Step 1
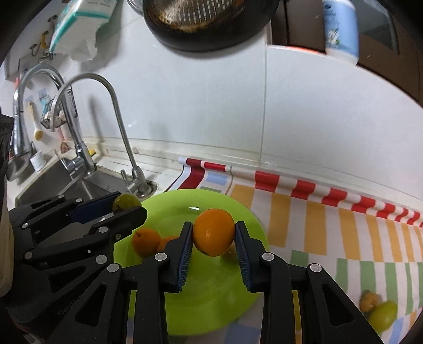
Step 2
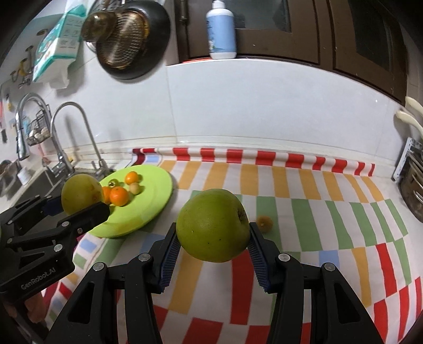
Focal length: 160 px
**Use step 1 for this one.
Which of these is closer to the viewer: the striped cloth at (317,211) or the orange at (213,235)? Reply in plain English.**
The orange, I think.

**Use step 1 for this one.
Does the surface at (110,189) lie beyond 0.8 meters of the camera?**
no

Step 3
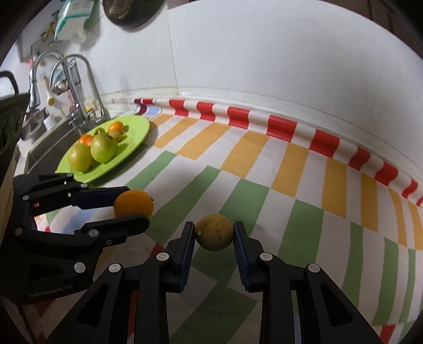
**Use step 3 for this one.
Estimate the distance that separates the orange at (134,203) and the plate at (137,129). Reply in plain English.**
My estimate is 0.213 meters.

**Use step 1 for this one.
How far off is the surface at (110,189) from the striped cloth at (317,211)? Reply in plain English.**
I'd say 0.452 meters.

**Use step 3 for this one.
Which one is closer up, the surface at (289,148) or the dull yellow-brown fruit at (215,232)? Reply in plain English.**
Should be the dull yellow-brown fruit at (215,232).

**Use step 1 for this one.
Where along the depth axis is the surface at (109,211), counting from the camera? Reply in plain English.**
The depth is 0.134 meters.

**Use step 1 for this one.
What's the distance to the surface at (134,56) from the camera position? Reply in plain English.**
About 0.233 meters.

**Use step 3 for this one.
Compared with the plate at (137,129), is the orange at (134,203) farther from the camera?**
no

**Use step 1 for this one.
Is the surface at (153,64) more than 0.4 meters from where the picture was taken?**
no

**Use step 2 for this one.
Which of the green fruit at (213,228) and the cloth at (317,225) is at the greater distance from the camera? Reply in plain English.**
I'd go with the cloth.

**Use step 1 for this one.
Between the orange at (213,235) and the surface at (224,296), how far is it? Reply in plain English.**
Estimated: 0.098 meters.

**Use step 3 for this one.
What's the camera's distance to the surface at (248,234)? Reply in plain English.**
It's roughly 0.145 meters from the lens.

